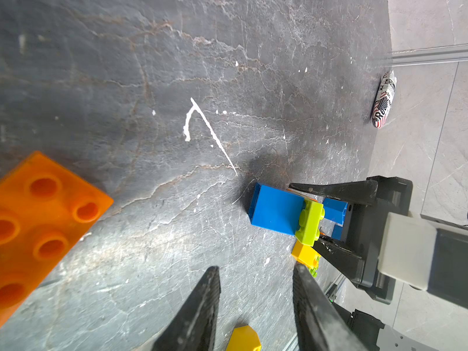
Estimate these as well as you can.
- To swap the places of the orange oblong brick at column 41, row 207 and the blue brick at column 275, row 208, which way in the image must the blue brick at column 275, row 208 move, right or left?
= left
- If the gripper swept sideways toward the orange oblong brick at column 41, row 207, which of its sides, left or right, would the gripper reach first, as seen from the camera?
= right
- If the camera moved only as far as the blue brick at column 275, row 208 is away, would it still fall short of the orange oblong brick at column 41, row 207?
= no
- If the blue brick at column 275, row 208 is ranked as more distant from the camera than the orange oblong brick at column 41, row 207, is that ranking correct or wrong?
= correct
